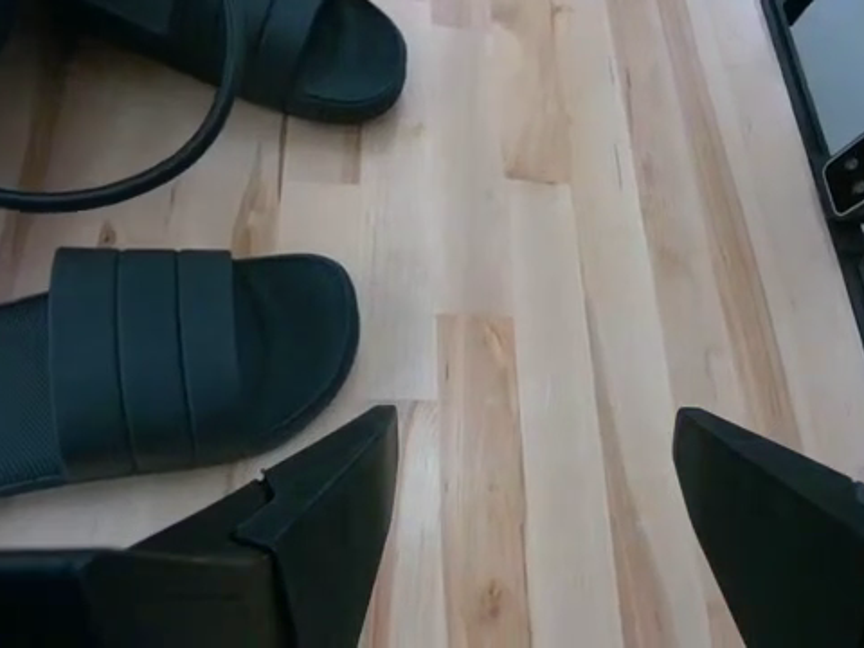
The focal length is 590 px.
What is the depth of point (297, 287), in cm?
28.6
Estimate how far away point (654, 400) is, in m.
0.337
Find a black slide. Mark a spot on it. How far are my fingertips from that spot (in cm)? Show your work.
Where the fingertips would meet: at (540, 431), depth ~ 11.0 cm
Black slide: at (153, 369), depth ~ 23.0 cm
Forward = object depth - fingertip depth = 23.0 - 11.0 = 12.0 cm
Right of the fingertips ~ -14.2 cm
Down from the fingertips ~ -0.3 cm
Straight-line distance = sqrt(forward**2 + right**2 + down**2) = sqrt(12.0**2 + (-14.2)**2 + (-0.3)**2) = 18.6 cm
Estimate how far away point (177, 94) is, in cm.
34.5
